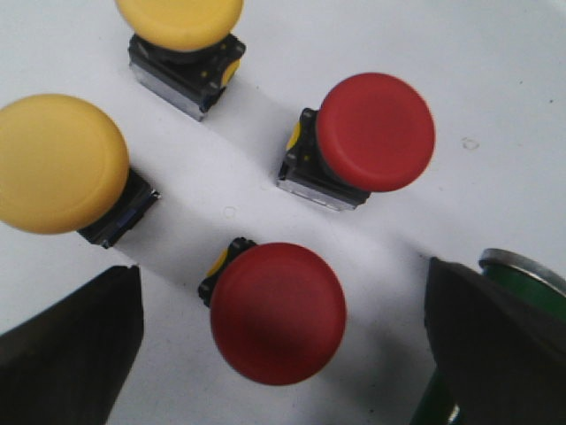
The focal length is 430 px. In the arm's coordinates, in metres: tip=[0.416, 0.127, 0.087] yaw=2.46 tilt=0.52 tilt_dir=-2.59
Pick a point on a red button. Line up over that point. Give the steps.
Red button: at (278, 305)
Going straight down, the gripper lands at: (278, 316)
Error right in the picture ≈ 0.000 m
Error up in the picture ≈ 0.003 m
Picture right, in the arm's axes = (cos(yaw), sin(yaw)) = (cos(2.46), sin(2.46)) = (-0.777, 0.630)
Picture up, in the arm's axes = (-sin(yaw), cos(yaw)) = (-0.630, -0.777)
Move = error right × picture right + error up × picture up = 0.000 × (-0.777, 0.630) + 0.003 × (-0.630, -0.777) = (-0.002, -0.002) m
Target = tip + move = (0.416, 0.127) + (-0.002, -0.002) = (0.414, 0.125) m
Distance to move = √((-0.002)² + (-0.002)²) = 0.003 m
Already lined up (within 0.02 m)? 0.003 < 0.02, so yes
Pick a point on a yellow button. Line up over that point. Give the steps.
Yellow button: at (64, 152)
Going straight down, the gripper lands at: (278, 316)
Error right in the picture ≈ -0.058 m
Error up in the picture ≈ 0.042 m
Picture right, in the arm's axes = (cos(yaw), sin(yaw)) = (cos(2.46), sin(2.46)) = (-0.777, 0.630)
Picture up, in the arm's axes = (-sin(yaw), cos(yaw)) = (-0.630, -0.777)
Move = error right × picture right + error up × picture up = -0.058 × (-0.777, 0.630) + 0.042 × (-0.630, -0.777) = (0.019, -0.069) m
Target = tip + move = (0.416, 0.127) + (0.019, -0.069) = (0.435, 0.058) m
Distance to move = √(0.019² + (-0.069)²) = 0.072 m
Already lined up (within 0.02 m)? 0.072 ≥ 0.02, so no
